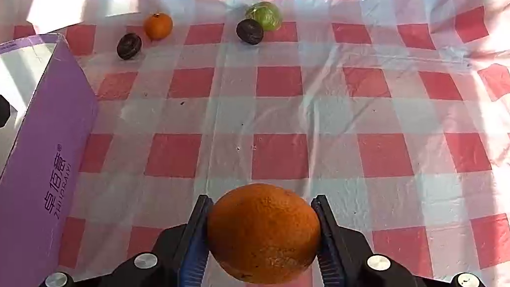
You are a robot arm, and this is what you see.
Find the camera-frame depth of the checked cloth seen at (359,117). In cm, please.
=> About 33.7 centimeters.
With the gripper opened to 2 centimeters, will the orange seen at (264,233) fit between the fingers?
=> No.
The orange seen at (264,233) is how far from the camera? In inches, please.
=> About 3.5 inches.
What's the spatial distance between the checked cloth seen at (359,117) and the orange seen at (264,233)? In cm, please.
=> About 27.7 centimeters.
